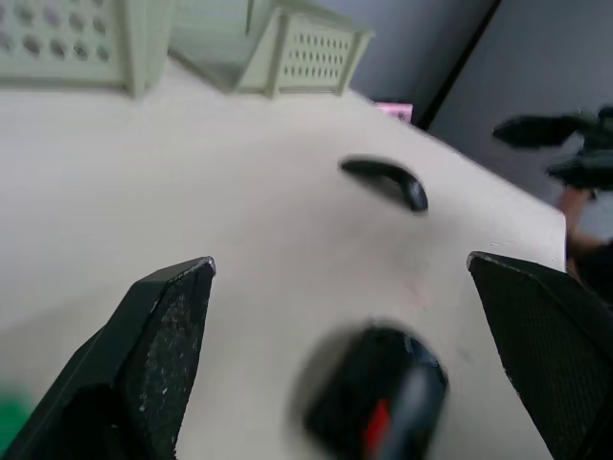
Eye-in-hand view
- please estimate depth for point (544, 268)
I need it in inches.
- 3.0in
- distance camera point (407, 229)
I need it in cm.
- 37.5cm
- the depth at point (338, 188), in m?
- 0.394m
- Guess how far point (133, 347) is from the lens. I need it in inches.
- 2.4in
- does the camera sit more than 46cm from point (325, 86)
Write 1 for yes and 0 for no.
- 1
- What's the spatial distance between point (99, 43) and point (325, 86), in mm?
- 386mm
